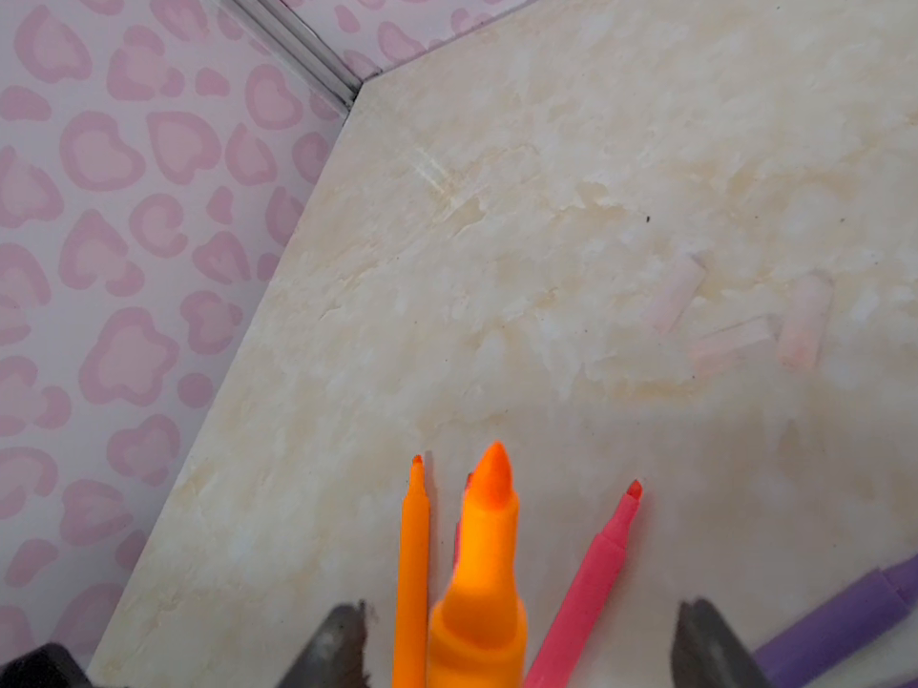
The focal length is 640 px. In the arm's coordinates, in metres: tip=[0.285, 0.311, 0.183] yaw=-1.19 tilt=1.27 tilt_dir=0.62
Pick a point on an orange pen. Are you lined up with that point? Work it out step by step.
Orange pen: pixel (478, 618)
Spot straight below the gripper: (508, 640)
Error right in the picture ≈ 0.002 m
Error up in the picture ≈ 0.000 m
Picture right, in the arm's axes = (cos(yaw), sin(yaw)) = (cos(-1.19), sin(-1.19)) = (0.372, -0.928)
Picture up, in the arm's axes = (-sin(yaw), cos(yaw)) = (0.928, 0.372)
Move = error right * picture right + error up * picture up = 0.002 * (0.372, -0.928) + 0.000 * (0.928, 0.372) = (0.001, -0.002) m
New position = tip + move = (0.285, 0.311) + (0.001, -0.002) = (0.286, 0.309) m
Distance to move = sqrt(0.001^2 + (-0.002)^2) = 0.002 m
Lined up (within 0.02 m)? 0.002 < 0.02, so yes
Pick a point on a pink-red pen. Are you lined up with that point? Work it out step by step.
Pink-red pen: pixel (587, 594)
Spot straight below the gripper: (508, 640)
Error right in the picture ≈ -0.083 m, ignoring height (the point only appears right of the landing spot because of the viewpoint)
Error up in the picture ≈ 0.057 m
Picture right, in the arm's axes = (cos(yaw), sin(yaw)) = (cos(-1.19), sin(-1.19)) = (0.372, -0.928)
Picture up, in the arm's axes = (-sin(yaw), cos(yaw)) = (0.928, 0.372)
Move = error right * picture right + error up * picture up = -0.083 * (0.372, -0.928) + 0.057 * (0.928, 0.372) = (0.022, 0.098) m
New position = tip + move = (0.285, 0.311) + (0.022, 0.098) = (0.307, 0.409) m
Distance to move = sqrt(0.022^2 + 0.098^2) = 0.100 m
Lined up (within 0.02 m)? 0.100 >= 0.02, so no
